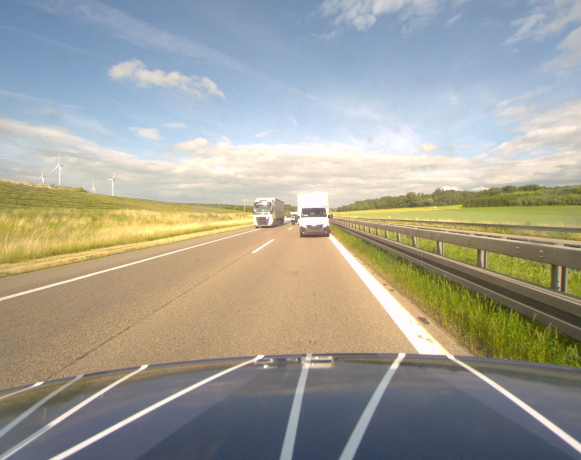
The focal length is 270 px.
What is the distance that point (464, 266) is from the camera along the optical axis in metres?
4.95

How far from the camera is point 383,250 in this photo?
8.13 meters

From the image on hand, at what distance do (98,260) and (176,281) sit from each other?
7208 millimetres

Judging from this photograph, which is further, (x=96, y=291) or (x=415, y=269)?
(x=96, y=291)

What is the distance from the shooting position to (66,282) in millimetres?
8259

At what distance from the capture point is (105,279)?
8.45 metres

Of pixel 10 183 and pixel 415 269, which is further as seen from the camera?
pixel 10 183

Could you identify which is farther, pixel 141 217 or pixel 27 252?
pixel 141 217

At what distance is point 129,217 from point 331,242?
36.5 m

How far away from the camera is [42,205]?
42281 mm

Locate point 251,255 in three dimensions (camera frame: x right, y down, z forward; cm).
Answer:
(-157, 105, 1165)

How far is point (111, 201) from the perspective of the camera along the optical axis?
224 feet

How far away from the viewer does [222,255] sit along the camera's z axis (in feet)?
39.3

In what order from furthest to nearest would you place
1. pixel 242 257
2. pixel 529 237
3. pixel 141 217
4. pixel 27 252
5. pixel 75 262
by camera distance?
pixel 141 217, pixel 529 237, pixel 27 252, pixel 75 262, pixel 242 257

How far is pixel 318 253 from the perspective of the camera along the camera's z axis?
11.5 meters

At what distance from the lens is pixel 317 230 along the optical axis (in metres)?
18.4

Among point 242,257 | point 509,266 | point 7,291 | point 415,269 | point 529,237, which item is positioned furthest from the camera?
point 529,237

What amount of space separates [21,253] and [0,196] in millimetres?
41256

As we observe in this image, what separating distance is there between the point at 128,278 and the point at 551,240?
22.4m

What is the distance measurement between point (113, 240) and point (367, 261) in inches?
650

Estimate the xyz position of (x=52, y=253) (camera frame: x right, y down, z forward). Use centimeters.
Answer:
(-1130, 111, 1411)

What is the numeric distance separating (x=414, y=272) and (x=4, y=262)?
1564 centimetres

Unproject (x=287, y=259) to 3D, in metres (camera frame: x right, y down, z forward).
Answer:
(-0.05, 1.08, 10.42)
